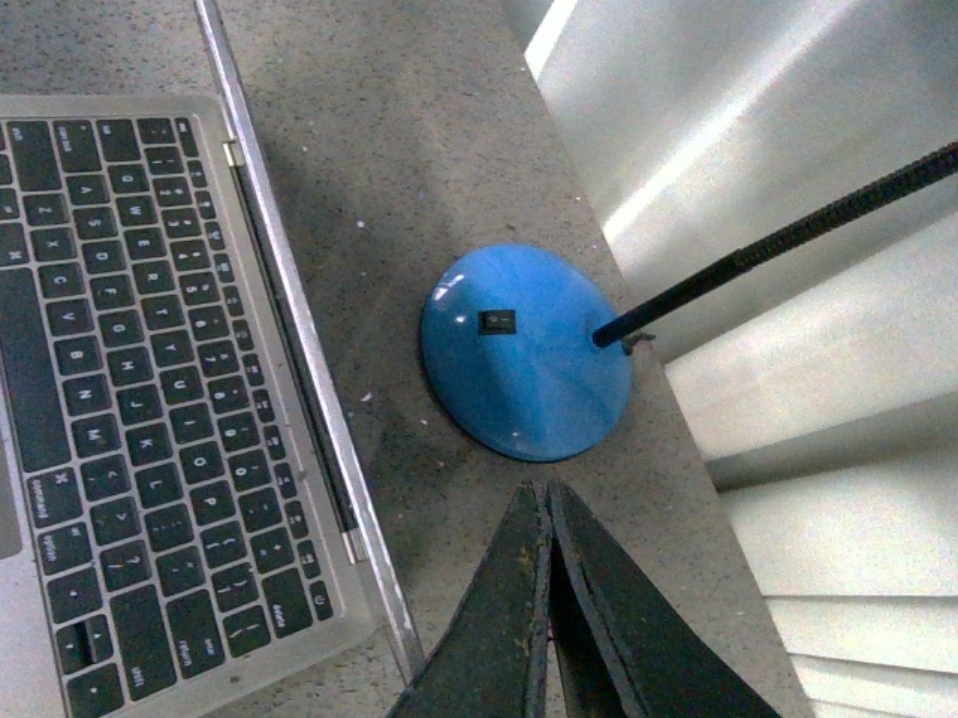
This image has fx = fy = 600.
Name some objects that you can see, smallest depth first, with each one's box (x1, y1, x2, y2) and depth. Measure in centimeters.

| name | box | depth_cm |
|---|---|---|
| silver laptop | [0, 0, 422, 718] | 25.7 |
| blue round object | [421, 245, 632, 462] | 33.5 |

